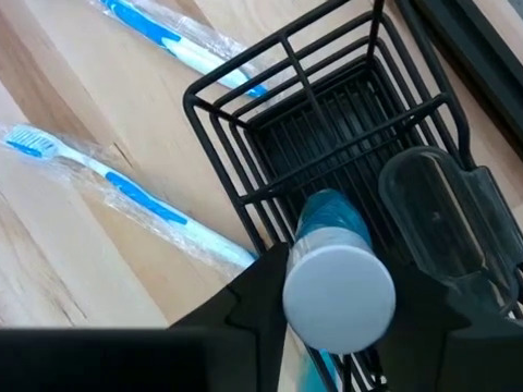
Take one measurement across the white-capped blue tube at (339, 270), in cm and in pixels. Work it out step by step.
True span ≈ 2.0 cm
Opposite edges: (283, 298), (375, 253)
Apparent span = √((375 − 283)² + (298 − 253)²) = 102 px
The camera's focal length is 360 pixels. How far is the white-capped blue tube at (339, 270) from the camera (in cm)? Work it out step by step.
Distance = focal length × true span / apparent span = 360 × 2.0 / 102 = 7.1 cm
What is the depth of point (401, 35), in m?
0.201
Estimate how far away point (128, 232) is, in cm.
22.1
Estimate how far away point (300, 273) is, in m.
0.071
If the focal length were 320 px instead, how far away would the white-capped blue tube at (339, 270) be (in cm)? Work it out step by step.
Distance = focal length × true span / apparent span = 320 × 2.0 / 102 = 6.3 cm
